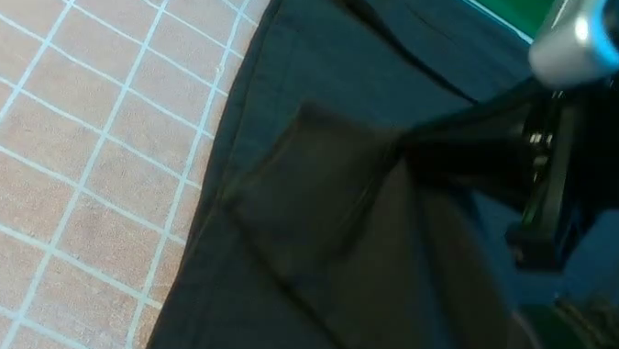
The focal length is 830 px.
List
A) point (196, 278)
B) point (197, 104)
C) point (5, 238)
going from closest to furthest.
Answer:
point (5, 238) < point (196, 278) < point (197, 104)

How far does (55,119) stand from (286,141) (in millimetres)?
146

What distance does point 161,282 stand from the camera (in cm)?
39.2

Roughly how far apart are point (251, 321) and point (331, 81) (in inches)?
8.30

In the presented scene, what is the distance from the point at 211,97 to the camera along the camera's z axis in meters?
0.488

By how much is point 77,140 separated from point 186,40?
121 mm

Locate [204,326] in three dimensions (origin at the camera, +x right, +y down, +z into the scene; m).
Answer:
(-0.050, 0.072, 0.392)

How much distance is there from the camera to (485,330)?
19.98 inches

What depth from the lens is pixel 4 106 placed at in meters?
0.397

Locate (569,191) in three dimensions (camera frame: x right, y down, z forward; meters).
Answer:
(0.111, 0.007, 0.364)

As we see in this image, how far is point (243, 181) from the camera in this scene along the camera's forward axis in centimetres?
46.3

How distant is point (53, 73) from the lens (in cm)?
42.8

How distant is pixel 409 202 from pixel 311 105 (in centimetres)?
8.9

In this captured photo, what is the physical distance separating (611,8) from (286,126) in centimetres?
24.1

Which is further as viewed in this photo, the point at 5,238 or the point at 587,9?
the point at 5,238

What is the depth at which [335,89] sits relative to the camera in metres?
0.563

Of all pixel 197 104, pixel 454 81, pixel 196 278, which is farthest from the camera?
pixel 454 81

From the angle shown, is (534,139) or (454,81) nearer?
(534,139)

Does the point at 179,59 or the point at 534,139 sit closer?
the point at 534,139

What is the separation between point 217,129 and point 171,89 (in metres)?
0.035

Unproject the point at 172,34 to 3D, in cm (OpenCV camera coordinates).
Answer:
(-8.3, -8.6, 50.0)

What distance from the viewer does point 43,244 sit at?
366 mm

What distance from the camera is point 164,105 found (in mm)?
462
